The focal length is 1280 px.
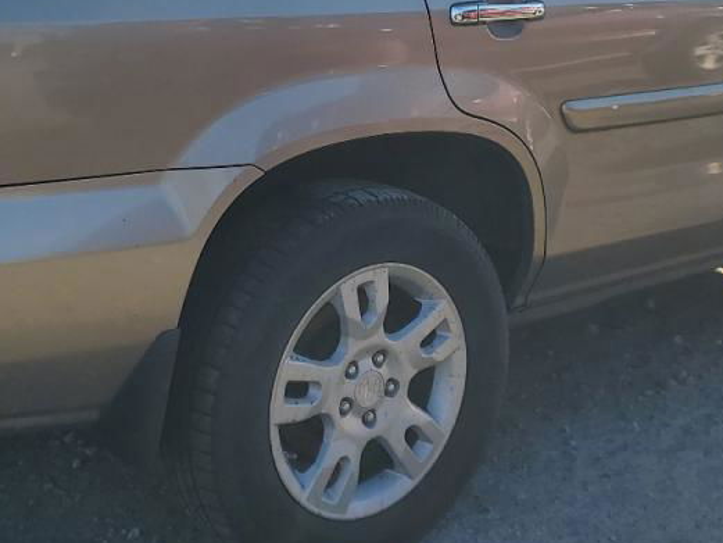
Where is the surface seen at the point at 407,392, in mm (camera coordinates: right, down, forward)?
(93, 245, 2701)

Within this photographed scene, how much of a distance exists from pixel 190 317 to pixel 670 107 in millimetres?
1282

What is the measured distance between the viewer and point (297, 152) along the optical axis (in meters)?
2.34

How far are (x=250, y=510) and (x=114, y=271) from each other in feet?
1.90

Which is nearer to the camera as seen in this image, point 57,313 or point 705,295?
point 57,313

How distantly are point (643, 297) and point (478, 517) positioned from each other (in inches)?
64.3

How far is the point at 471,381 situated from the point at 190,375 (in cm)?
67

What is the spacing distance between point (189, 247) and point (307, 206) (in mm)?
290

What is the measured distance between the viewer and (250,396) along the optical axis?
7.79 ft

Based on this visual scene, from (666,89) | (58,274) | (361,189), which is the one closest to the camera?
(58,274)

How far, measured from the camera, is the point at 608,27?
9.16 feet

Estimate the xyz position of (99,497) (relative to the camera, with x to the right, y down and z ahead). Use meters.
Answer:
(-0.60, 0.51, 2.99)

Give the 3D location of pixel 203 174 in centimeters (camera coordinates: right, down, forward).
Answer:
(-28, -17, 221)

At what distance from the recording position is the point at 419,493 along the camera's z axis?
9.05 ft

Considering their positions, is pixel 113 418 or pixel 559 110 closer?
pixel 113 418

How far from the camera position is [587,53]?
9.07 feet

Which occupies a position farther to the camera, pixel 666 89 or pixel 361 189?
pixel 666 89

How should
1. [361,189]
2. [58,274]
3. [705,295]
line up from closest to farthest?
[58,274]
[361,189]
[705,295]

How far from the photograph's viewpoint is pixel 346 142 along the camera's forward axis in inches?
97.5

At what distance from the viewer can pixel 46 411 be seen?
2242 millimetres

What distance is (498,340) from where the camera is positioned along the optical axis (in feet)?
9.16

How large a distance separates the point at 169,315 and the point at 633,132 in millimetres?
1235

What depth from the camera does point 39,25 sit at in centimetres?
199
